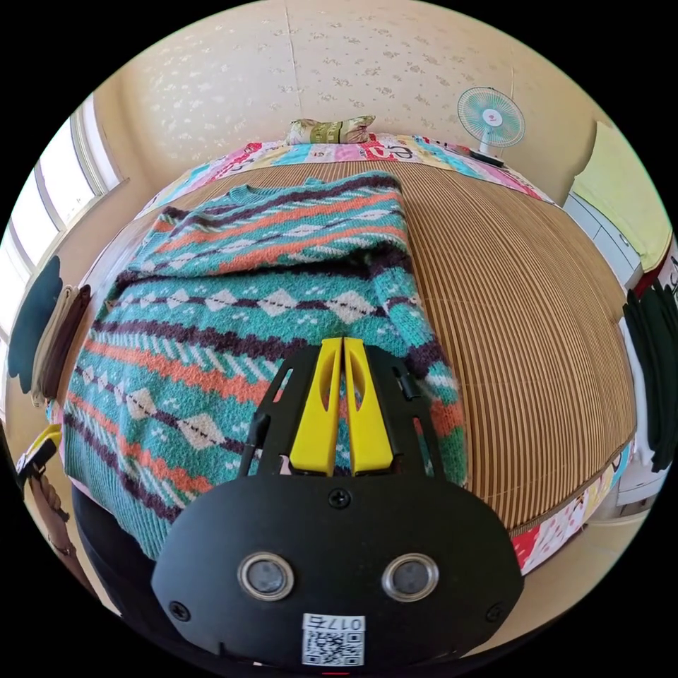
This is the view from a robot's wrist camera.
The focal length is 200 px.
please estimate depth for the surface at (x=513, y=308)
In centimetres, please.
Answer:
20.5 cm
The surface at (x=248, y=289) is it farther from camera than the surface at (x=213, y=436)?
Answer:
yes
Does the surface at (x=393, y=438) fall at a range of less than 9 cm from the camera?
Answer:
yes
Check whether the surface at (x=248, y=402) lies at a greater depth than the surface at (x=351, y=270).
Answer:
no
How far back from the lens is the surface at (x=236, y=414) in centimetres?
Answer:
15.0 cm
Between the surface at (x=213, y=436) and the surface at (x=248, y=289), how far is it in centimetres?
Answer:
16.0 cm
